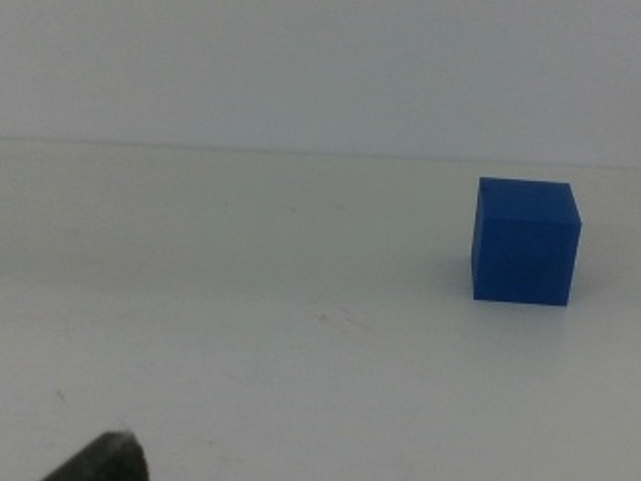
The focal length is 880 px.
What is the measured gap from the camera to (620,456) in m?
0.356

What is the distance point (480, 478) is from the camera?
34.4 centimetres

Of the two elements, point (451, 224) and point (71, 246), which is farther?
point (451, 224)

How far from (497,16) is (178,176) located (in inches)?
9.61

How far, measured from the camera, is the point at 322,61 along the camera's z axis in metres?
0.622

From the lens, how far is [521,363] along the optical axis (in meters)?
0.416

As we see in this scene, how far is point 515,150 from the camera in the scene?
0.640 meters

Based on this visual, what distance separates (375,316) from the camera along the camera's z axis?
0.452m

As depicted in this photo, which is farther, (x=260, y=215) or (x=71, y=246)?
(x=260, y=215)

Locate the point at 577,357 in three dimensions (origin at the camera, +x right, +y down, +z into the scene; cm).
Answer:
(12.5, 5.7, 42.0)

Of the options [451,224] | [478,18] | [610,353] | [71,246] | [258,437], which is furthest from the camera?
[478,18]

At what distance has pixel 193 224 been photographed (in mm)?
545

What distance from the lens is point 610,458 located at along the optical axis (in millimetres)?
355

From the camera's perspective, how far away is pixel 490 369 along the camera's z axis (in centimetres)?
41.1

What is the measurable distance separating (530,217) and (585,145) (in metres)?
0.215

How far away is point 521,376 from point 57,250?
0.270m

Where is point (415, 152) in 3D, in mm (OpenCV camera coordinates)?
(70, -65, 646)

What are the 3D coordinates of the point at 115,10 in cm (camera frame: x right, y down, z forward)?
(-14.0, -15.8, 61.8)

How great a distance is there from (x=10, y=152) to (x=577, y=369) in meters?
0.429

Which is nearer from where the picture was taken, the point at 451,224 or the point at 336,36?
the point at 451,224

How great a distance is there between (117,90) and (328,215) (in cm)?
19.4

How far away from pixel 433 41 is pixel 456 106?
0.049 meters

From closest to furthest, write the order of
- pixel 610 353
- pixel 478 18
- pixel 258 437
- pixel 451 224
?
pixel 258 437 < pixel 610 353 < pixel 451 224 < pixel 478 18
